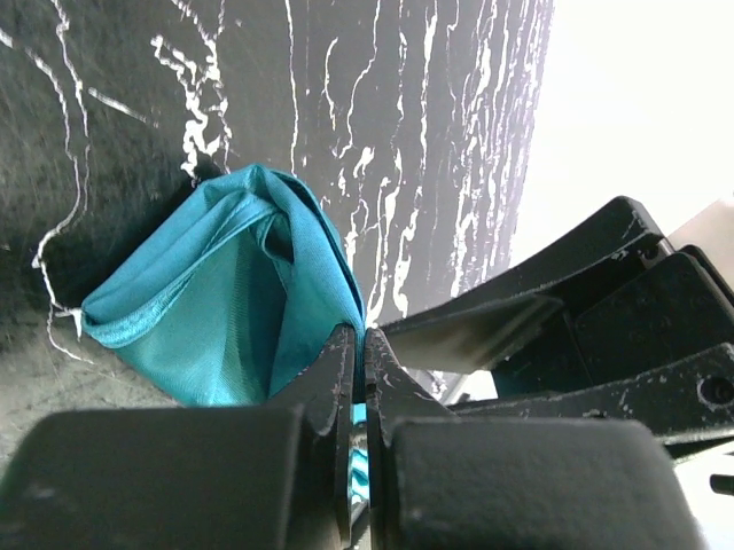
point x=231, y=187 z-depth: 6 inches
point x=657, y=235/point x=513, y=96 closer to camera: Point x=657, y=235
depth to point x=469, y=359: 8 inches
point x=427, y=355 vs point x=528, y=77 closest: Point x=427, y=355
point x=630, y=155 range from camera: 24 inches
